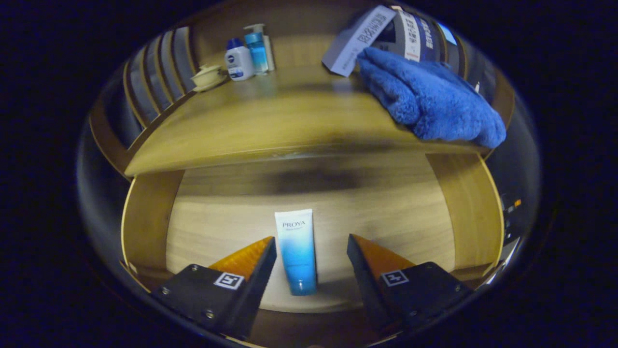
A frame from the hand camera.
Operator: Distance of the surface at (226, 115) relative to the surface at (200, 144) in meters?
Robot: 0.057 meters.
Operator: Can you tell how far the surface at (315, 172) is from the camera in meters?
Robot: 0.286 meters.
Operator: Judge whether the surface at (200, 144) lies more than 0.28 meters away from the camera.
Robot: No.
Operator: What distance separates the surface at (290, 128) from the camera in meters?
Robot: 0.127 meters.
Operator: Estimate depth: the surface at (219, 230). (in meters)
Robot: 0.222 meters.
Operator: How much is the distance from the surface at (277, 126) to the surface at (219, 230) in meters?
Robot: 0.219 meters.
